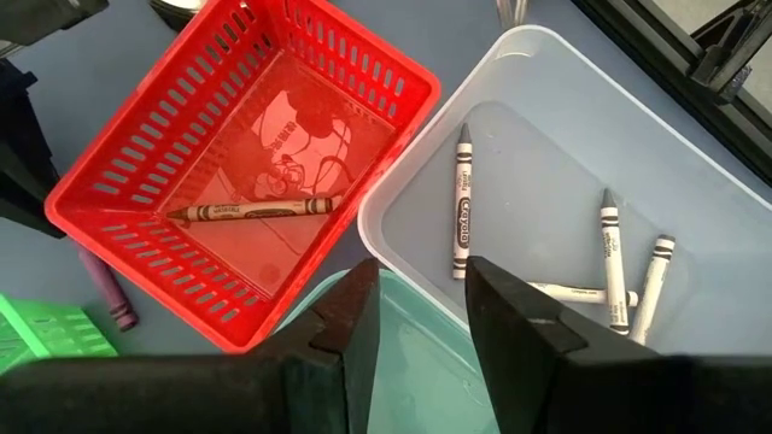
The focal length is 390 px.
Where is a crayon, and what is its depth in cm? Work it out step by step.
Location: (462, 203)
Opposite edges: (460, 279), (464, 123)
Size in pixels = √((464 - 460)² + (279 - 123)²) = 156 px
Physical size ≈ 8.9 cm
Depth = focal length · physical size / size in pixels = 390 · 8.9 / 156 = 22.2 cm
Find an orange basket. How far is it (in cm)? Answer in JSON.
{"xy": [274, 112], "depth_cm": 22.9}
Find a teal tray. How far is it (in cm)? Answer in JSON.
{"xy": [430, 392], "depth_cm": 21.7}
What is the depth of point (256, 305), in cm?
20.5
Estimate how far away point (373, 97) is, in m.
0.217
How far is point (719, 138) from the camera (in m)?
0.227
